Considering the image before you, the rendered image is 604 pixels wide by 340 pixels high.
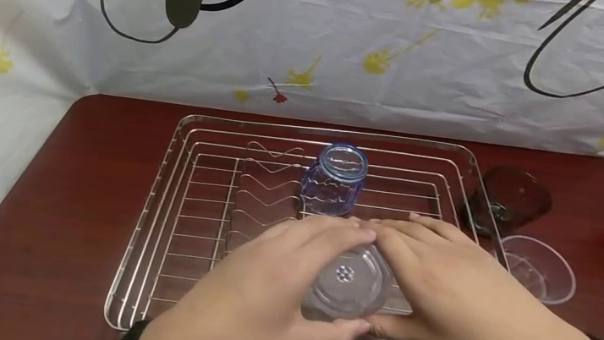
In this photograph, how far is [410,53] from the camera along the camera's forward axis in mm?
552

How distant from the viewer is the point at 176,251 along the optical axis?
533 millimetres

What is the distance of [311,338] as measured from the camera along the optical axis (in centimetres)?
28.5

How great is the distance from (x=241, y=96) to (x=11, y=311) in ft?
1.476

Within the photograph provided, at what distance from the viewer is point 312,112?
67.1cm

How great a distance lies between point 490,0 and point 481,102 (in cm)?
19.3

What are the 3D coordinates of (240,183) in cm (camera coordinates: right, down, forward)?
(-9.4, 2.2, 59.8)

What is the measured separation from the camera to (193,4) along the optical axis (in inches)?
19.54

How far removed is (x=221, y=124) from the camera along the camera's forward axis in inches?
23.17

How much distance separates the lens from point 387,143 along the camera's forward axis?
0.608m

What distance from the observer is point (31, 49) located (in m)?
0.514

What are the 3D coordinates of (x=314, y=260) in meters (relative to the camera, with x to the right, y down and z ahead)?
(0.007, 0.066, 0.276)

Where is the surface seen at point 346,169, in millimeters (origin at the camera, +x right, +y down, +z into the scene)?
(57, -3, 542)

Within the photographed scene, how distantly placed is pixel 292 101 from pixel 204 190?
21.7 cm

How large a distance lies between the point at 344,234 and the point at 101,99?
0.636m

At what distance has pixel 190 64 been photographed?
0.599 m
